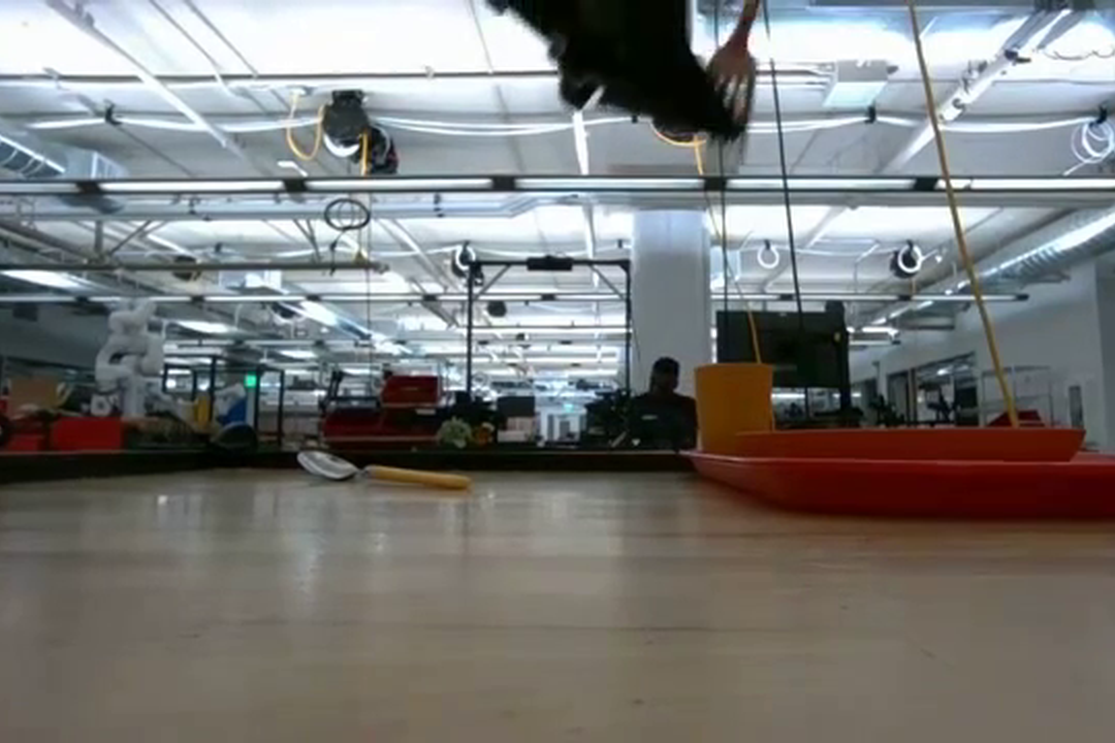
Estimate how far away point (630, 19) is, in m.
0.312
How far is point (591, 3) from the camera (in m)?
0.261
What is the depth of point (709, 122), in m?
0.352
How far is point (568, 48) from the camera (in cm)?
34.4
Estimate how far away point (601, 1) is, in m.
0.259
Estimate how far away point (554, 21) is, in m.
0.322
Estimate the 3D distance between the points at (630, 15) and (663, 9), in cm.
1.6
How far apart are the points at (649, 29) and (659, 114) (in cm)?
5.2
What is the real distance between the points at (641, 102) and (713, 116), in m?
0.038
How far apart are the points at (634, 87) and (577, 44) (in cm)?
5.4
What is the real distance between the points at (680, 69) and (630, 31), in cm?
3.7
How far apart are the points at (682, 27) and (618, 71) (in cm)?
4.4
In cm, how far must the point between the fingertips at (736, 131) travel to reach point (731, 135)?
0.7
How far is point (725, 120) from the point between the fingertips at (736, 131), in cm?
1.1
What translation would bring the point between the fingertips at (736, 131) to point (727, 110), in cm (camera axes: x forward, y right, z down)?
-1.0, -0.6, -0.7
